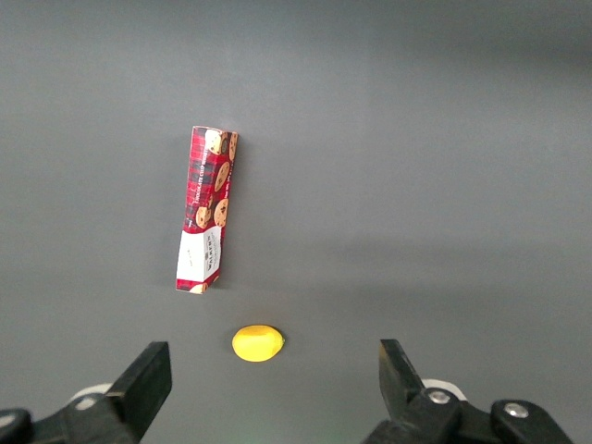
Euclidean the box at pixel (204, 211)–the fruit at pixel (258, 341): 227 mm.
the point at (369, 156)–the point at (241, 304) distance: 316 mm.
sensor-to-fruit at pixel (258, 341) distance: 570 mm.
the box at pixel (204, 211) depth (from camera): 493 mm.
